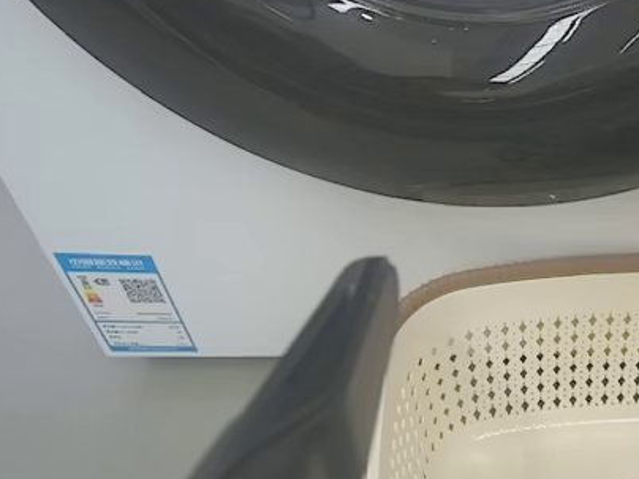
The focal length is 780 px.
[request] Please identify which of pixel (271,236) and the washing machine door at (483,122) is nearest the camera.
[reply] the washing machine door at (483,122)
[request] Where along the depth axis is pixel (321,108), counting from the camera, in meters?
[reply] 0.401 meters
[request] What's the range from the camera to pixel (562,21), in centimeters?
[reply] 36.2 centimeters
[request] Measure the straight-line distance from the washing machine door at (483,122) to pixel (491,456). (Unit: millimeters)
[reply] 266 millimeters
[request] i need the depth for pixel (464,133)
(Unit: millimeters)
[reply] 389 millimeters
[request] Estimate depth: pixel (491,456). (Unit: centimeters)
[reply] 54.3 centimeters
